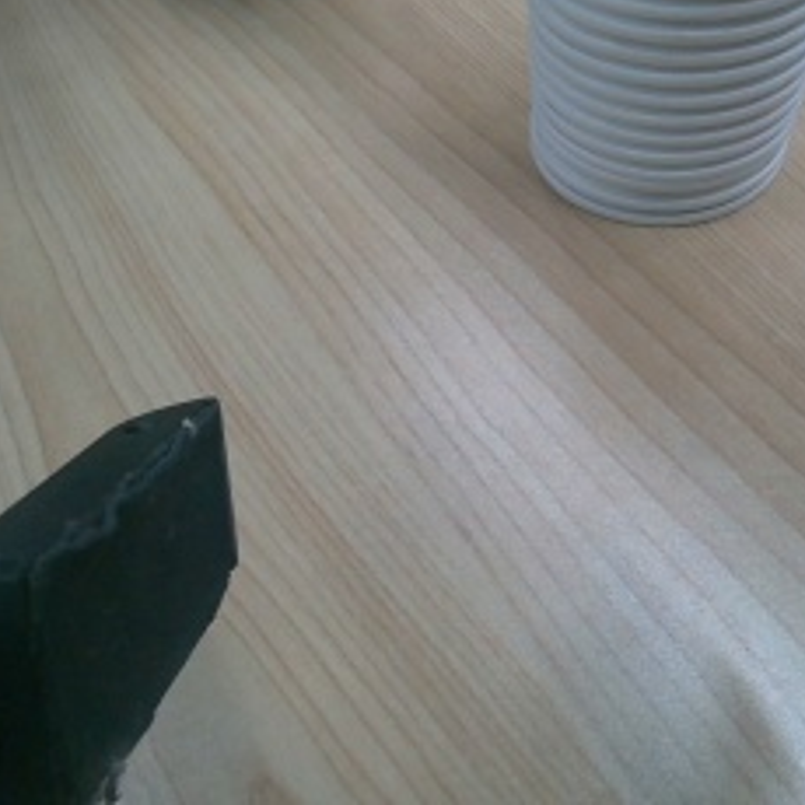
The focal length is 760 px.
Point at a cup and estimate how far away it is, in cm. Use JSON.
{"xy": [673, 47], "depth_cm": 16.0}
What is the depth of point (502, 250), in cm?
20.2
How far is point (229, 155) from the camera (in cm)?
23.0
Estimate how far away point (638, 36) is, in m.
0.160
